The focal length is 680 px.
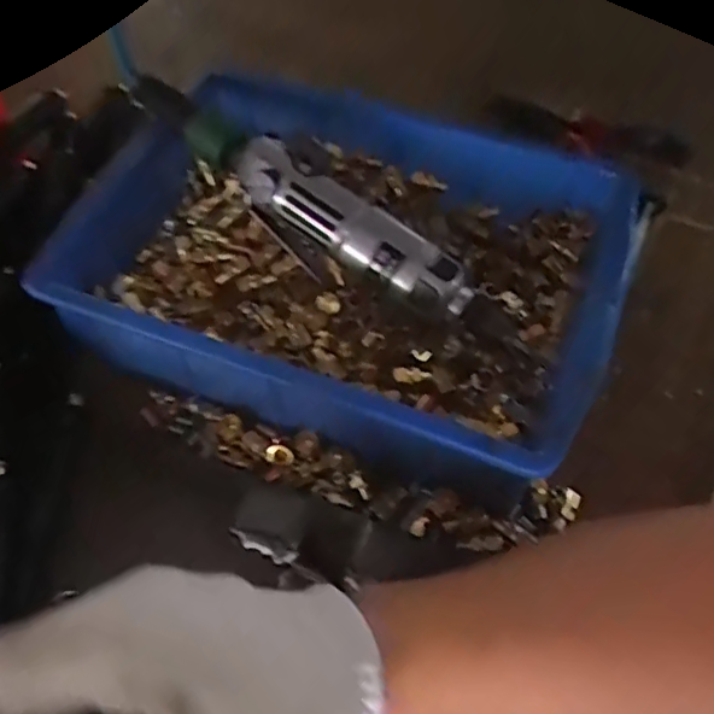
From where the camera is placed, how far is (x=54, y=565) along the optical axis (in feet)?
1.10

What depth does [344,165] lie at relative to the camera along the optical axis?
43.9 cm

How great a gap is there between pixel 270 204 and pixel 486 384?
15.9 centimetres

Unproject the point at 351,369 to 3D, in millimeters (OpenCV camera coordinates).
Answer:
(-3, 7, 381)

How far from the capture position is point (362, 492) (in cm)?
36.7

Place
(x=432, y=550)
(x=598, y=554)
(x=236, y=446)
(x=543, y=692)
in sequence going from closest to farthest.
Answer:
(x=543, y=692), (x=598, y=554), (x=432, y=550), (x=236, y=446)

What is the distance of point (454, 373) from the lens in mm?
385

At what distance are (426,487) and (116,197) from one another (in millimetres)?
245

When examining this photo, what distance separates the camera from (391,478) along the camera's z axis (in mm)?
369

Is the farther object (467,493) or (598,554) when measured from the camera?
(467,493)

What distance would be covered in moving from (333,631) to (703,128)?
0.39 m

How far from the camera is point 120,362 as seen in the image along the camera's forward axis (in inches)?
15.68

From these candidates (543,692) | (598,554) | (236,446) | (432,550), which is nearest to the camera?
(543,692)

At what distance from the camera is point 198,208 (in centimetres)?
43.3

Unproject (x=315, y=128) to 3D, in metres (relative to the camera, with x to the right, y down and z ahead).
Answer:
(-0.027, -0.150, 0.443)

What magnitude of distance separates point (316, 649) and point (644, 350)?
0.937ft

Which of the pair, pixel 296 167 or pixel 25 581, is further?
pixel 296 167

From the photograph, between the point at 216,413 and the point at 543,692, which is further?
the point at 216,413

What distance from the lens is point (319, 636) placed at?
252mm

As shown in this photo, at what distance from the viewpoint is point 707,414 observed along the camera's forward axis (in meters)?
0.39

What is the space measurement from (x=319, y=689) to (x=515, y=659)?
0.09 metres

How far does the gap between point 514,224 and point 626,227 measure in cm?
8.2

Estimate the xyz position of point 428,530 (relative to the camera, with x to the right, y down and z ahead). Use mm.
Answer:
(38, 91, 356)
